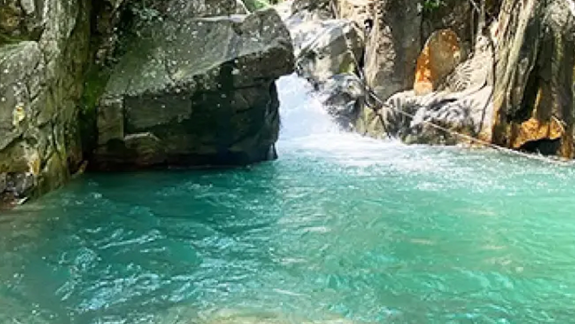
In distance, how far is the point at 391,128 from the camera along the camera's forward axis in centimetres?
1372

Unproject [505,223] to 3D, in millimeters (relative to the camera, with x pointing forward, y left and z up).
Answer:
(6501, -2227, -626)

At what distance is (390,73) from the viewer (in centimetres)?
1509

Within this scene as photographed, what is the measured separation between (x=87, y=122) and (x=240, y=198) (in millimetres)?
2687

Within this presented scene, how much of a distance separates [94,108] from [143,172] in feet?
3.80

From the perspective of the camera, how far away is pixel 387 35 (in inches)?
600

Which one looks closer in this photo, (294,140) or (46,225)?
(46,225)

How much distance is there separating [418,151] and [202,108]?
14.2ft

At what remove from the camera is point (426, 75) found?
14.6 meters

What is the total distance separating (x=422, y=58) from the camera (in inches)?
578

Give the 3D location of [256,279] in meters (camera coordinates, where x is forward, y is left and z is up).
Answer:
(5.00, 0.23, -0.90)

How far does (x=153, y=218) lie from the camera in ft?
22.3

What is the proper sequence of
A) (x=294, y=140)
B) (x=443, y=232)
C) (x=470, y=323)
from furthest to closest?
(x=294, y=140)
(x=443, y=232)
(x=470, y=323)

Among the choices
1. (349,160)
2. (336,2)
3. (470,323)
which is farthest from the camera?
(336,2)

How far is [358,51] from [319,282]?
496 inches

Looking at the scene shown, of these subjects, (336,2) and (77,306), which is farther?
(336,2)

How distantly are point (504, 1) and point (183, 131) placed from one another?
746 cm

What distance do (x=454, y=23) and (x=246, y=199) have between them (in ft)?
27.8

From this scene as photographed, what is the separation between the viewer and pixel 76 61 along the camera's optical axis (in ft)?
28.7

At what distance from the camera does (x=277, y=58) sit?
933 cm

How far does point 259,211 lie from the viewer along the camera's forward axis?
7.25 metres

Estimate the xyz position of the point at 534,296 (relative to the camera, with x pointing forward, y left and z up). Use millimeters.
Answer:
(4540, -1754, -948)

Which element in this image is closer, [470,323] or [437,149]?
[470,323]
